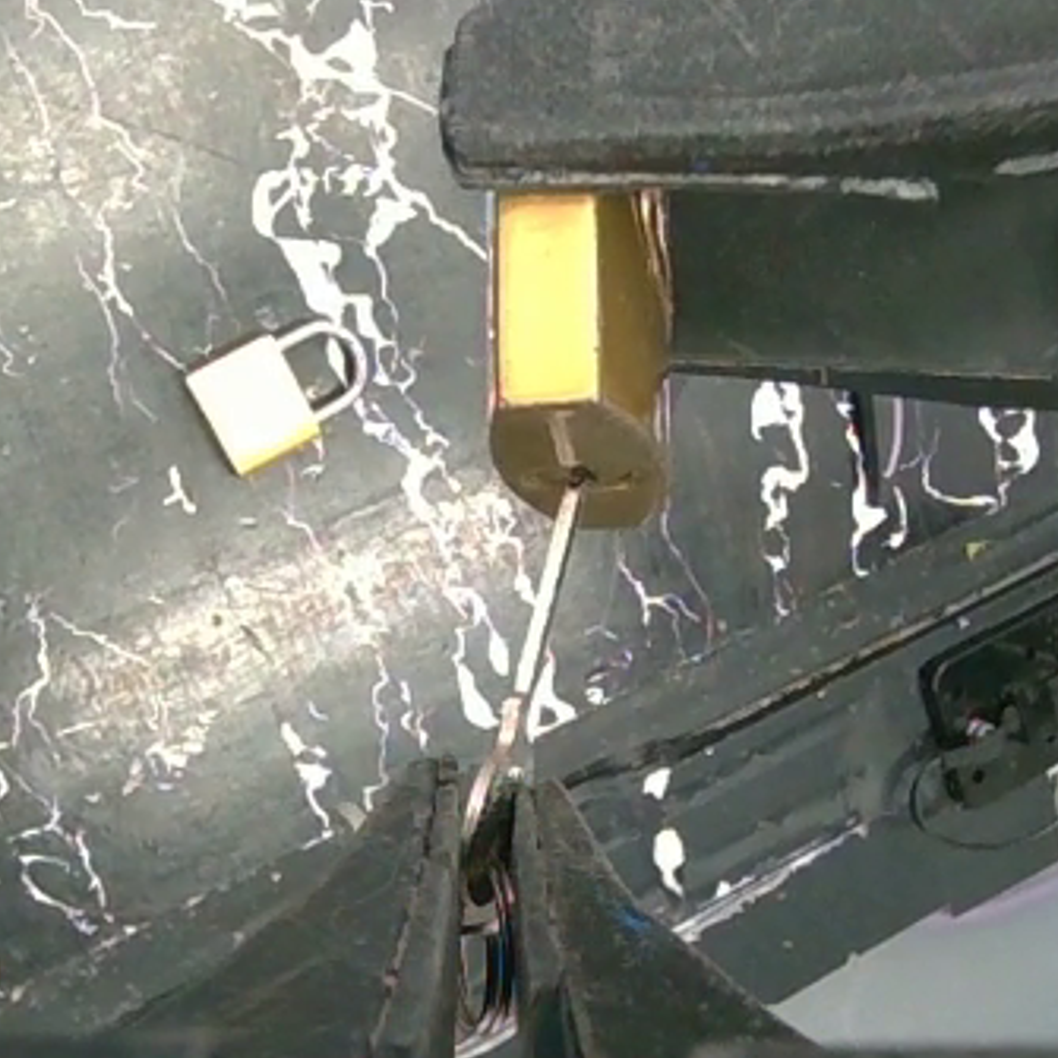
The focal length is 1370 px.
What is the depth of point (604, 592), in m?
0.51
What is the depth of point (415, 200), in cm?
45.7
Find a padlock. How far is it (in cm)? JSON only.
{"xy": [257, 405], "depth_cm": 44.0}
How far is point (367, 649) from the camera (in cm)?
47.8
